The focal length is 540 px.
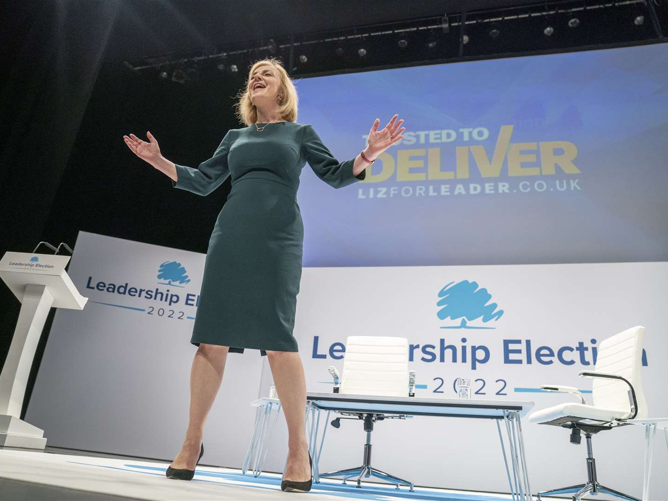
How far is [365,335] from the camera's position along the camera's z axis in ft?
15.7

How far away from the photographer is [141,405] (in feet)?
15.9

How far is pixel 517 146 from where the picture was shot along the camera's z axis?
16.5ft

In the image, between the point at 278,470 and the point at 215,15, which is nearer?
the point at 278,470

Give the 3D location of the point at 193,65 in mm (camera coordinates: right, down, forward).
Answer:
(-1587, -2089, 6038)

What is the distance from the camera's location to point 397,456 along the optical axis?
441 cm

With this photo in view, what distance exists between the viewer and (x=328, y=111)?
18.5ft

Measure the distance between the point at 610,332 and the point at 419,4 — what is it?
3.47m

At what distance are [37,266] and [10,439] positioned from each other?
1120 mm

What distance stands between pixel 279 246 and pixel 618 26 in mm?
5179

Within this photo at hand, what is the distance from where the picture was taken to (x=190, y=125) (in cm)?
593

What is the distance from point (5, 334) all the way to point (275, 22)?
3.99m

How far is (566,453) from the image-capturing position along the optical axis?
4.15 metres

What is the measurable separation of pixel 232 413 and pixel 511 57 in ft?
14.0

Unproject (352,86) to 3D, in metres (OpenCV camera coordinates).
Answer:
(0.20, -1.72, 5.64)

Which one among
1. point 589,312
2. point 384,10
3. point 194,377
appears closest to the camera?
point 194,377

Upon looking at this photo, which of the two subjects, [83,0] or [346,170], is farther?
[83,0]

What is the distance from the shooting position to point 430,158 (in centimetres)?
519

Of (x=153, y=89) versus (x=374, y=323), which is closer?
(x=374, y=323)

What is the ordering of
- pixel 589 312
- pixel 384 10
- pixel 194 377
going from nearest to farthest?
pixel 194 377
pixel 589 312
pixel 384 10

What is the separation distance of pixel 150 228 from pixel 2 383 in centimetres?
247

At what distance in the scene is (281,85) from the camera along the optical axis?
6.39 ft

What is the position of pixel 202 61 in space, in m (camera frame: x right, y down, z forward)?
(-1.49, -2.14, 6.05)
